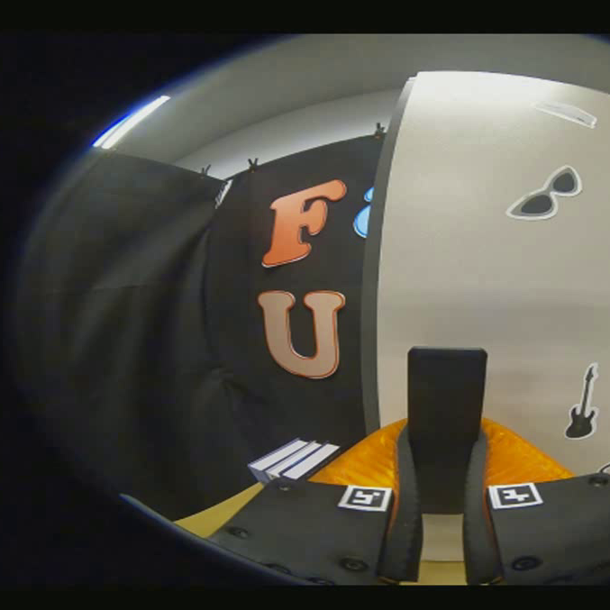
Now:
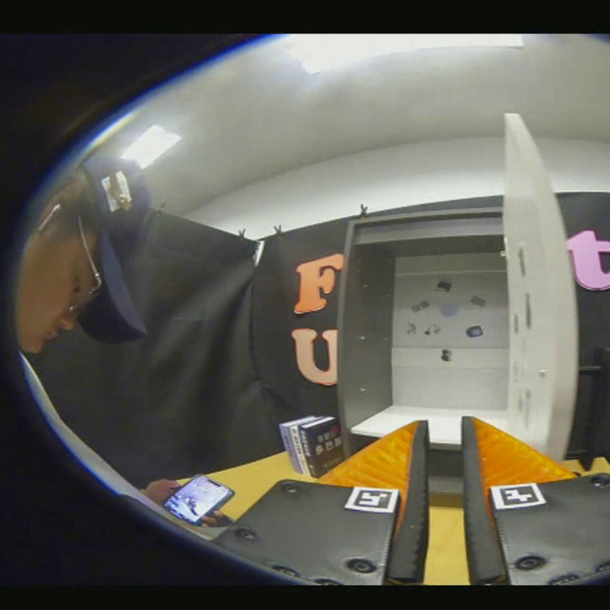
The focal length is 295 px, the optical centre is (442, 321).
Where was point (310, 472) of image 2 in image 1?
hidden
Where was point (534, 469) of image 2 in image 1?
on the gripper
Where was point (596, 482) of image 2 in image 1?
on the gripper
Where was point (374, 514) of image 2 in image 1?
on the gripper
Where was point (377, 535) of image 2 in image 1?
on the gripper
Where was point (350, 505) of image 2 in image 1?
on the gripper
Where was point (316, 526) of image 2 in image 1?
on the gripper
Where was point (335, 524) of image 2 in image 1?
on the gripper
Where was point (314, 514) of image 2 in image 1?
on the gripper
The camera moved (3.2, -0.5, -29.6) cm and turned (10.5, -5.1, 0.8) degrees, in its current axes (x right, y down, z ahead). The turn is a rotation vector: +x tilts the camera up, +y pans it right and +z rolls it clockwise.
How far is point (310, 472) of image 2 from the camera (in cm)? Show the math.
Match in image 1: hidden, so can't triangulate
Estimated depth ≈ 69.9 cm
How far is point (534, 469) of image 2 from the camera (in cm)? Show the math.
Match in image 1: it moves with the camera, so can't triangulate
Estimated depth ≈ 8.9 cm
